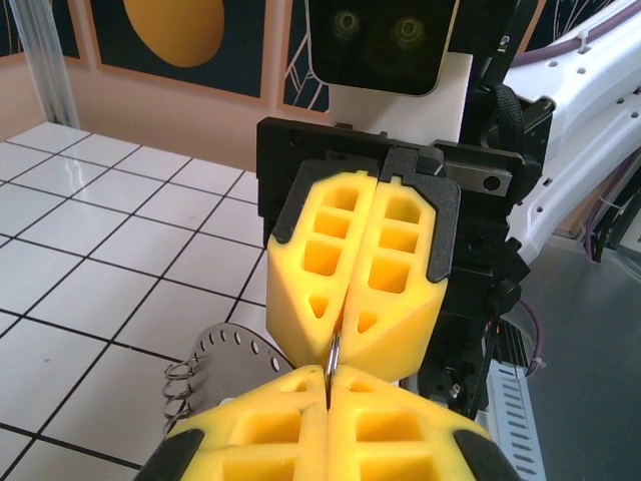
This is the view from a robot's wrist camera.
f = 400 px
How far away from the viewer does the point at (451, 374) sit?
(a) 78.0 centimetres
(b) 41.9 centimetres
(b)
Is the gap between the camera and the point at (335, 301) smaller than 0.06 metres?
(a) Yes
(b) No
(b)
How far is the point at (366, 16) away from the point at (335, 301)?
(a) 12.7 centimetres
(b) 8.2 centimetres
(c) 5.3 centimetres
(b)
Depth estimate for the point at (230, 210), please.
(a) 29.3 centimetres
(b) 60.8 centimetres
(b)
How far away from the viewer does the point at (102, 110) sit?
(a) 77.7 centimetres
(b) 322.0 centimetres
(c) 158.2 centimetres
(a)
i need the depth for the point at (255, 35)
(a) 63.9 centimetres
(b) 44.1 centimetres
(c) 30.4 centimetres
(a)
